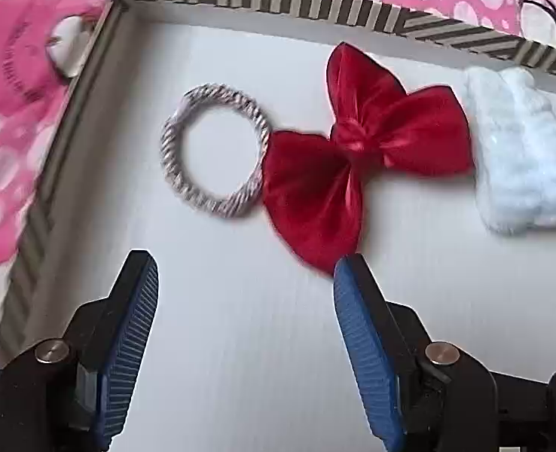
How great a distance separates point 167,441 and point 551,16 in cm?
33.5

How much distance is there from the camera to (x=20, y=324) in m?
0.154

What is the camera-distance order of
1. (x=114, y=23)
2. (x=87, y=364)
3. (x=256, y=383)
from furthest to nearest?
(x=114, y=23), (x=256, y=383), (x=87, y=364)

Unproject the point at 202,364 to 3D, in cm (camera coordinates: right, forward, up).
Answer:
(-2.9, 18.1, -5.6)

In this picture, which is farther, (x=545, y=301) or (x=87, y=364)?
(x=545, y=301)

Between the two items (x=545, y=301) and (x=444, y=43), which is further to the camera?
(x=444, y=43)

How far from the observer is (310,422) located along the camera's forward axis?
0.583ft

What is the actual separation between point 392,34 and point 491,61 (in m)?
0.063

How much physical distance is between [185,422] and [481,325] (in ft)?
0.444

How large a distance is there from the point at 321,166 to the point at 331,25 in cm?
8.7

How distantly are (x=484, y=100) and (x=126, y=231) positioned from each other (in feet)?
0.583

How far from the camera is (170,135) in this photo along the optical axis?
0.678 feet

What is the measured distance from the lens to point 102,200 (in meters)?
0.196

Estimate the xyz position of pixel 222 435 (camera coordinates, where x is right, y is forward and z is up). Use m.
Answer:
(-0.020, 0.172, -0.084)

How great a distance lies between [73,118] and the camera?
0.180 meters

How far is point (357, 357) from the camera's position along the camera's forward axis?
10.0 cm

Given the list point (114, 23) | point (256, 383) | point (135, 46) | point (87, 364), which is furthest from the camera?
point (135, 46)

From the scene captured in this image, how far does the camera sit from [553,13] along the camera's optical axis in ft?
0.841

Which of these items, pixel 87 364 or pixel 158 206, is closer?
pixel 87 364

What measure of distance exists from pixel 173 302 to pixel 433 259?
0.381 feet

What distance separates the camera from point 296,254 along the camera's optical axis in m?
0.194

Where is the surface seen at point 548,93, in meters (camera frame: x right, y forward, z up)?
(0.170, 0.246, 0.075)

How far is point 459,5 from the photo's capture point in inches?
9.85
